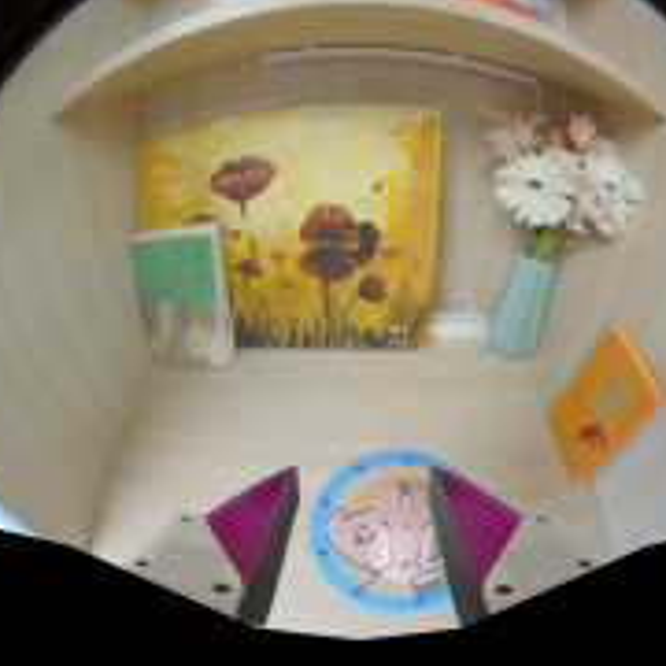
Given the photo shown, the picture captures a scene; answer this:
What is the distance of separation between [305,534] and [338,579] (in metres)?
0.069

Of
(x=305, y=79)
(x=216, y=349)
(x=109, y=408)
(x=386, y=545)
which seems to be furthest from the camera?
(x=216, y=349)

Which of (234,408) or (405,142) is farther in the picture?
(234,408)

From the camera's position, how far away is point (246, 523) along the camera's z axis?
0.320ft

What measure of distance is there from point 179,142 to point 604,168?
61.9 cm

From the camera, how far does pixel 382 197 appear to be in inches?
16.96

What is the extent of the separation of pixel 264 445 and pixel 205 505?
12.2 cm

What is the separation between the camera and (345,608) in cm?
25.3

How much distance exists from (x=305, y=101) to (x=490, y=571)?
54.9 cm

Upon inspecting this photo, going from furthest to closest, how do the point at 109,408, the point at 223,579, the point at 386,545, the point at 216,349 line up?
the point at 216,349, the point at 109,408, the point at 386,545, the point at 223,579

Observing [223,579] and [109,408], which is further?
[109,408]

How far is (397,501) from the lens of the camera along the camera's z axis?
337 millimetres

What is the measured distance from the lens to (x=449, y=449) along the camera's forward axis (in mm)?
405

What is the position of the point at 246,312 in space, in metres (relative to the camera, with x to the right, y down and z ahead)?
(-0.149, -0.036, 0.542)

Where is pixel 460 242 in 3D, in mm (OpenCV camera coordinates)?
(223, -163, 526)

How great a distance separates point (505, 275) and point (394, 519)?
18.89 inches

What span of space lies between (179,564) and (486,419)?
1.528 ft

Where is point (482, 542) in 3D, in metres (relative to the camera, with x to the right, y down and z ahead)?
(0.047, 0.068, 0.080)

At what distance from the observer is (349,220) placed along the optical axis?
1.484ft

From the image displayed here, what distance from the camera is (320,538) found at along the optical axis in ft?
1.061

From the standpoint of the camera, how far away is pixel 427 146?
38.4 centimetres

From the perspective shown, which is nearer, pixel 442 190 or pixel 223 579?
pixel 223 579

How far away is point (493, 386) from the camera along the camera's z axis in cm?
48.6
